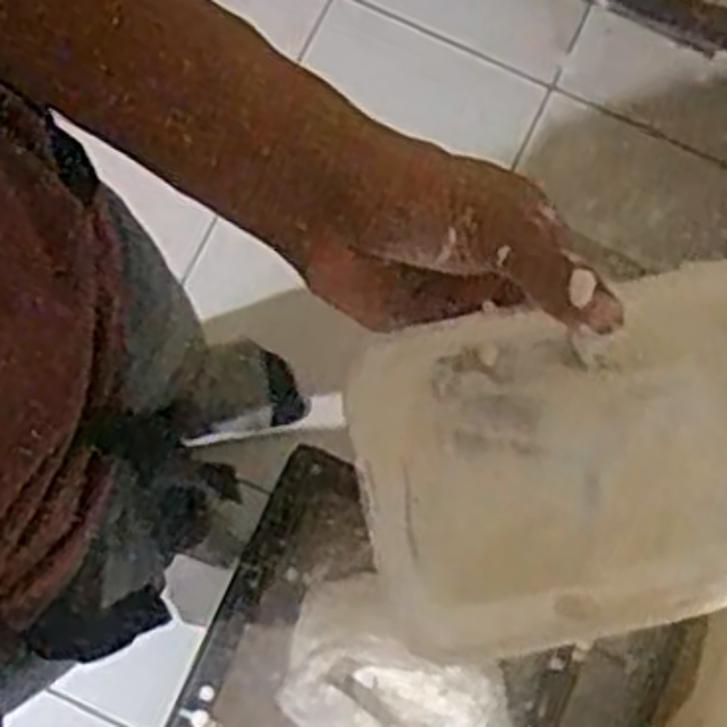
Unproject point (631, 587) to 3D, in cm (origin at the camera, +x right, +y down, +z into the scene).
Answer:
(9.8, 8.2, 43.8)

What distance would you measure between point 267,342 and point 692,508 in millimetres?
979

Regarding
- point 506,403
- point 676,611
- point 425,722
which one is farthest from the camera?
point 425,722

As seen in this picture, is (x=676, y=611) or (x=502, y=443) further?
(x=502, y=443)

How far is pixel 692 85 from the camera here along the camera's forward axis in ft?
4.726

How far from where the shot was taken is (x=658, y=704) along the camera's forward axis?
51.06 inches

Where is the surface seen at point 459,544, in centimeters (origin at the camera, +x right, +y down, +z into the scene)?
(3.8, 7.1, 47.4)

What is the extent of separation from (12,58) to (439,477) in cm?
22.0

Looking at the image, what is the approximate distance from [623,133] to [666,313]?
1095mm

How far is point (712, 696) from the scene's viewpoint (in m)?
1.054

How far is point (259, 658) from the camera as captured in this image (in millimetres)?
970

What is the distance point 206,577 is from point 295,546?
13.82 inches

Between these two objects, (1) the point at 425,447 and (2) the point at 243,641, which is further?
(2) the point at 243,641

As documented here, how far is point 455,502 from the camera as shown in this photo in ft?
1.546

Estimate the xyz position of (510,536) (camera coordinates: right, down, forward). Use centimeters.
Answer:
(5.8, 6.8, 47.0)

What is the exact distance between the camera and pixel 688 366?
45.9 centimetres

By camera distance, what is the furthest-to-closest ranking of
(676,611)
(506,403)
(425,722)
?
1. (425,722)
2. (506,403)
3. (676,611)

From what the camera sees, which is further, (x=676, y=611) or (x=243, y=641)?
(x=243, y=641)

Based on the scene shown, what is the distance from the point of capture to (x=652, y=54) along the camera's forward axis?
4.673 ft

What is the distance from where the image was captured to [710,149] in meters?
1.450

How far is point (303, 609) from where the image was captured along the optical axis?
0.982 meters

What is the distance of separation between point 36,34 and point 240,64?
7.0cm

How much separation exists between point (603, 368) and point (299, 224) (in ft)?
0.427
